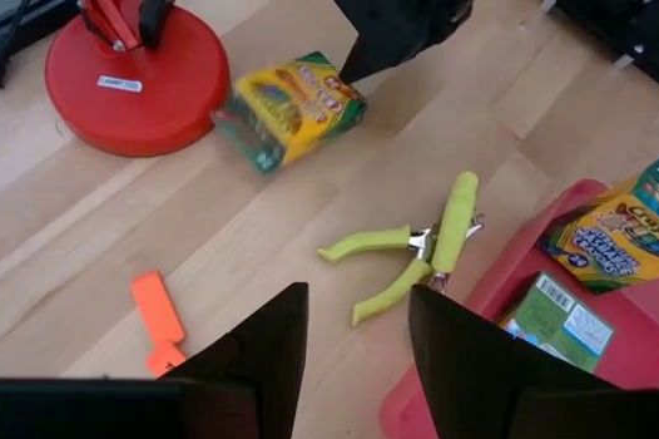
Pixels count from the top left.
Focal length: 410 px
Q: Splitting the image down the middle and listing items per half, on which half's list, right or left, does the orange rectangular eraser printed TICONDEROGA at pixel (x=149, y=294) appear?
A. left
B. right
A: A. left
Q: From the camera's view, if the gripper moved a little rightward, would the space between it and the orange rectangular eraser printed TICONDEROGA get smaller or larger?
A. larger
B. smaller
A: A. larger
